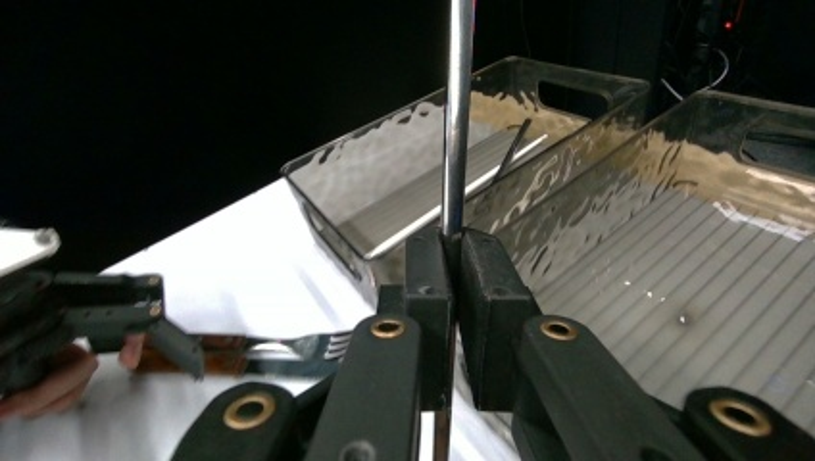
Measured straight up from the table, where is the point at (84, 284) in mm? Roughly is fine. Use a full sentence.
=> The point at (84, 284) is 97 millimeters above the table.
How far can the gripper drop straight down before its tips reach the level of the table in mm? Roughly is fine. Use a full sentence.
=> The tool tip's height over the table is 152 millimeters.
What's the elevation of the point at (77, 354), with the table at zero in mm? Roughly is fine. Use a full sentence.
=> The point at (77, 354) is 48 millimeters above the table.
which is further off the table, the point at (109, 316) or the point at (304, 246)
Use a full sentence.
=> The one that's higher is the point at (109, 316).
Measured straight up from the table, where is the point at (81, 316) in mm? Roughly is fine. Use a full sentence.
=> Relative to the table, the height of the point at (81, 316) is 88 millimeters.
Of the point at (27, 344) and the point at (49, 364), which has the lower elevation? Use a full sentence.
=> The one that's lower is the point at (49, 364).
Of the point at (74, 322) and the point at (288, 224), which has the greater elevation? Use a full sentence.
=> Of the point at (74, 322) and the point at (288, 224), the point at (74, 322) is higher.
